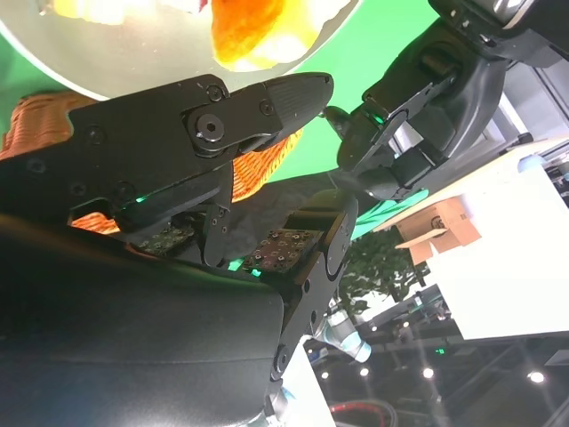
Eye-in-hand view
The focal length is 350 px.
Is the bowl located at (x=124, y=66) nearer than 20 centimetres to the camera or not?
no
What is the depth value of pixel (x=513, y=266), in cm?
217.0 centimetres
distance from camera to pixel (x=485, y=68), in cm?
24.7 centimetres
